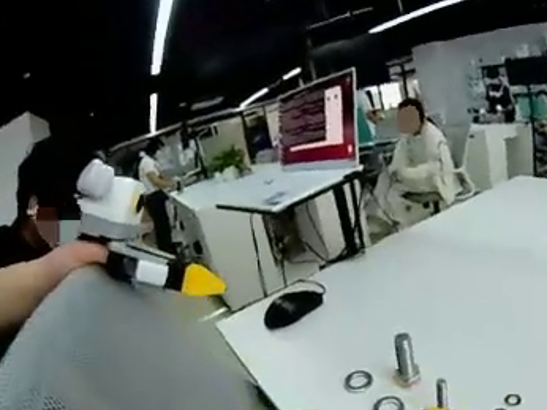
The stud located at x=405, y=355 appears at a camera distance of 31.0cm.
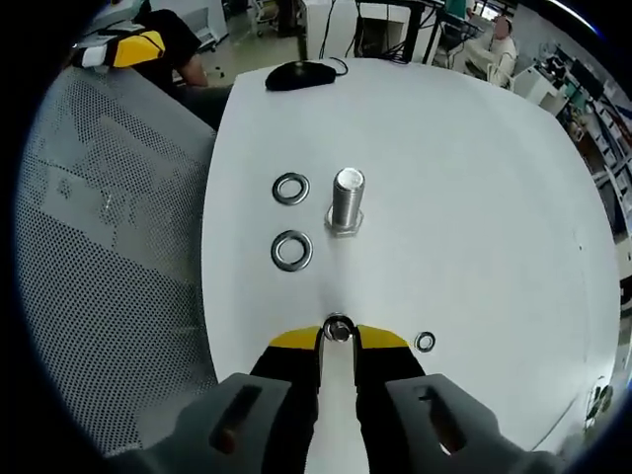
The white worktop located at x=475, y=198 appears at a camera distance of 19.6cm.
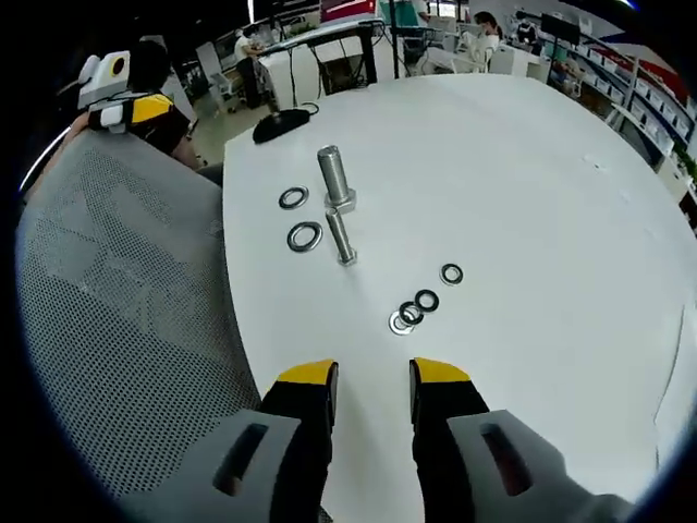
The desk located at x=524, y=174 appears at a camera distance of 22.9cm.
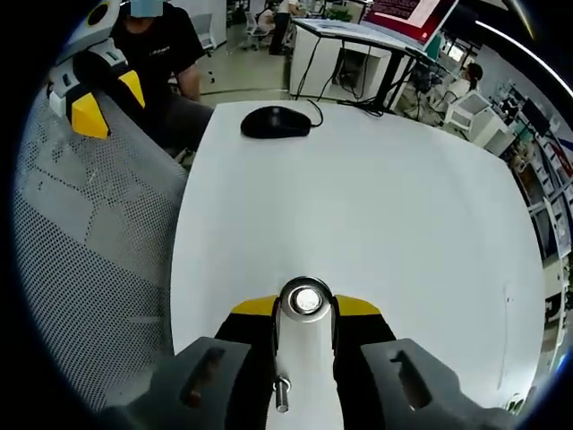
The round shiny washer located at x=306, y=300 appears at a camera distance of 12.6cm.
